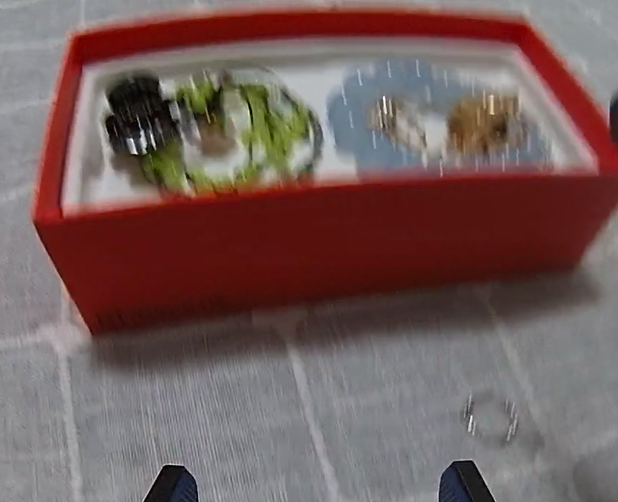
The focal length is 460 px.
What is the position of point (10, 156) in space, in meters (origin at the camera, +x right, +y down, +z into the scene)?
(-0.131, -0.045, 0.212)

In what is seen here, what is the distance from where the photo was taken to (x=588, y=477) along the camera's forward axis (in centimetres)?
14.0

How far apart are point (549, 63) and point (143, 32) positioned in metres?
0.15

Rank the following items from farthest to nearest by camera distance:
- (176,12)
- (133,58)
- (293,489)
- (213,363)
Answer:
(176,12) → (133,58) → (213,363) → (293,489)

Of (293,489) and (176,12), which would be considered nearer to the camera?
(293,489)

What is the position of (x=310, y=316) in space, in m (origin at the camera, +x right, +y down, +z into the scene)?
(0.000, 0.021, 0.172)

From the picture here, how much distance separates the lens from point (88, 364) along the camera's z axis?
154 millimetres

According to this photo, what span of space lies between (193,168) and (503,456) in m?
0.12

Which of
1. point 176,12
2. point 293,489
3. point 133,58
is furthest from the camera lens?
point 176,12

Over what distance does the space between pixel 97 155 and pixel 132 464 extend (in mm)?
93

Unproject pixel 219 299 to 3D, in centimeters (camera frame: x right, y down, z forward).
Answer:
(-2.7, 1.4, 16.3)

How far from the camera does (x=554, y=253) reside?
17.8 centimetres

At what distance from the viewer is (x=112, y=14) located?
0.29m

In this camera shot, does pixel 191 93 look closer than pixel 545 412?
No

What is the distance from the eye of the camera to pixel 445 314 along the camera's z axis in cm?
17.6

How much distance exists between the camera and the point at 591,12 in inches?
14.08

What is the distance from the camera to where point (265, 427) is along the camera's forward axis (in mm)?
147

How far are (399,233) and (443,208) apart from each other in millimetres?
14

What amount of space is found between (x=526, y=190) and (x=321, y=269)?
64mm

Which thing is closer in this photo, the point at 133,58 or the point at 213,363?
the point at 213,363

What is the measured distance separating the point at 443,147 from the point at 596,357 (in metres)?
0.09

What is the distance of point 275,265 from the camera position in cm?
15.5

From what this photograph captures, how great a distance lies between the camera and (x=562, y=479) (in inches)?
5.50
